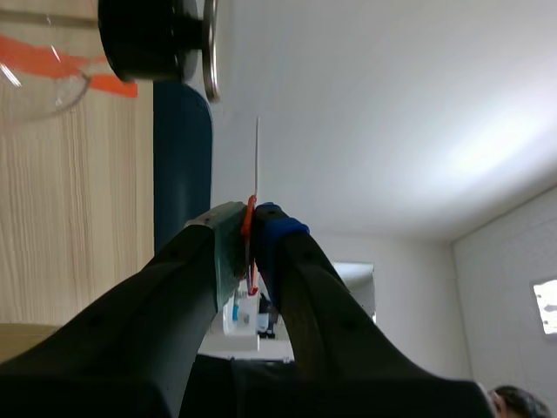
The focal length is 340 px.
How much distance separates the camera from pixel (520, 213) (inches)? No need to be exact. 81 in
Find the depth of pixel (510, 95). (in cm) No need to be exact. 129 cm
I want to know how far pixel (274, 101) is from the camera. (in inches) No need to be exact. 55 in
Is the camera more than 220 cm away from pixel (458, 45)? No
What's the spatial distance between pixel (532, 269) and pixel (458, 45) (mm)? 1511 mm
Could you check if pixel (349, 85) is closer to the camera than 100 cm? No
